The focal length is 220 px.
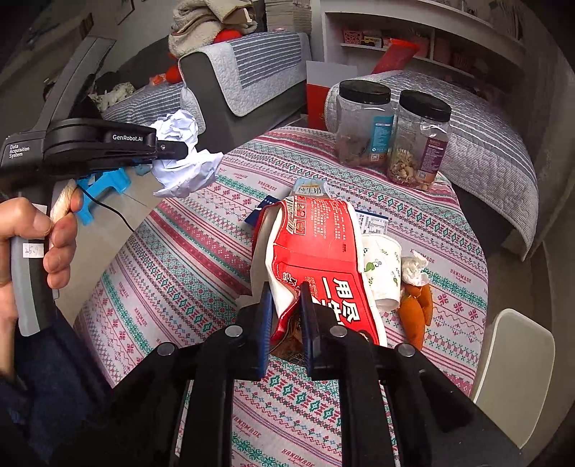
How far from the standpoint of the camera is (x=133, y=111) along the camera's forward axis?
905mm

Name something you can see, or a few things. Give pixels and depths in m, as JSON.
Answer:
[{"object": "red instant-noodle wrapper", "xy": [320, 252], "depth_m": 0.149}, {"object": "small tissue wad", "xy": [417, 268], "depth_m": 0.223}, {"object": "round table", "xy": [201, 273], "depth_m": 0.298}, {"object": "paper cup", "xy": [383, 273], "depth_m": 0.214}]

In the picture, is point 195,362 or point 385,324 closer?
point 195,362

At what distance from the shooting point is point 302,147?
0.45 metres

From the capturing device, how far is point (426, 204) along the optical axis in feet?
1.06

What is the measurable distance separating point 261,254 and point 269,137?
0.44 m

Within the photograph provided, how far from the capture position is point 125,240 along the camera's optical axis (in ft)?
2.62

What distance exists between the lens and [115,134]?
96 millimetres

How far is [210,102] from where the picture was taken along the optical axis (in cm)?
69.1

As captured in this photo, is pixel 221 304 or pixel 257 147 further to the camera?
pixel 257 147

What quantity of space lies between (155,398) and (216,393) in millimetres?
20

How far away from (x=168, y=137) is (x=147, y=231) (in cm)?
25.9

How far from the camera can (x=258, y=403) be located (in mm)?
189

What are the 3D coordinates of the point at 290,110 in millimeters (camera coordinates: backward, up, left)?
(-1065, 673, -18)

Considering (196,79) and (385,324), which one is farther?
(196,79)

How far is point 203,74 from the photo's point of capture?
59.2 centimetres

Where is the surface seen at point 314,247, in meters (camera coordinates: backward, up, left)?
(-0.149, -0.009, -0.018)

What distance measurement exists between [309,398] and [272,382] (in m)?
0.04
